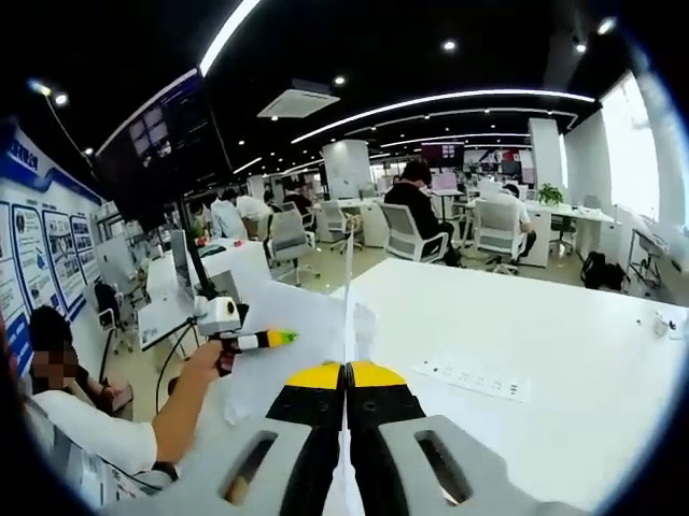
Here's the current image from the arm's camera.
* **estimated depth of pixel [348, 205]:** 13.2 ft.
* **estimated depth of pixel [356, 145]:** 17.2 ft.
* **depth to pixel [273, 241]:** 9.6 ft.
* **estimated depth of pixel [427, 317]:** 2.1 ft.
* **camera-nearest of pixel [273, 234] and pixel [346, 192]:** Pixel [273, 234].
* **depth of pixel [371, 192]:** 15.5 ft.
